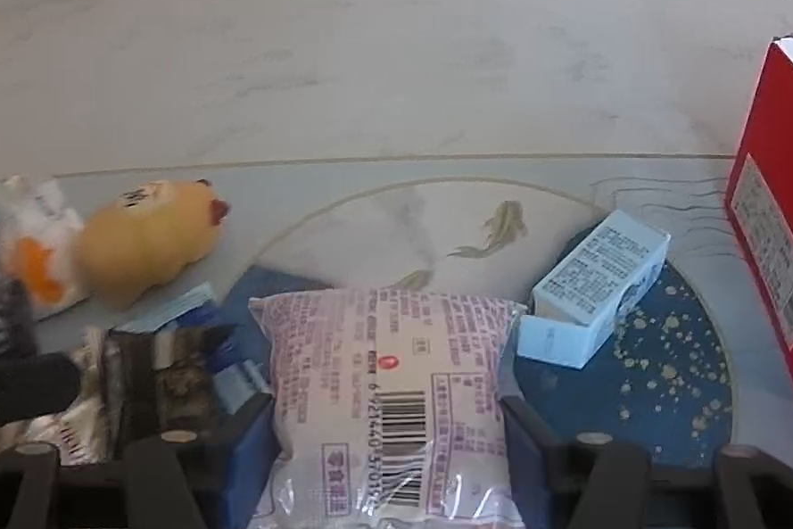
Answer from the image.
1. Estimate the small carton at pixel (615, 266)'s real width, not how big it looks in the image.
3.5 cm, roughly.
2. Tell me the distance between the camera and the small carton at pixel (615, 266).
That's 28.6 cm.
